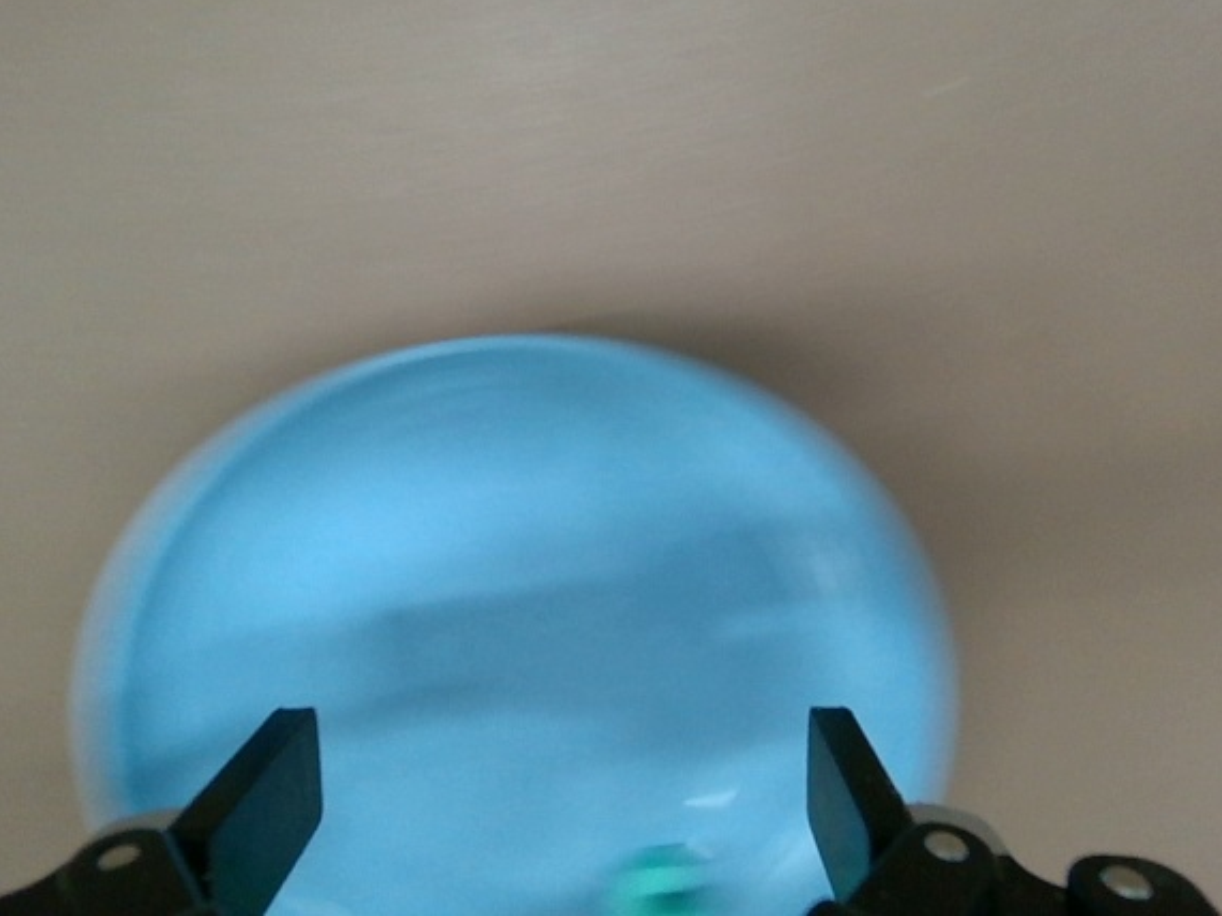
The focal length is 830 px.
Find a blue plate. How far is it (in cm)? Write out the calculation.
Location: (561, 578)
Edges: (86, 626), (944, 626)
Size in the image = 944 - 86 = 858 px
Real size: about 22.3 cm
Distance = focal length * real size / size in the image = 830 * 22.3 / 858 = 21.6 cm
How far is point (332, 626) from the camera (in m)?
0.21
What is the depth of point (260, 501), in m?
0.19
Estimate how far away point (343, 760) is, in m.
0.21
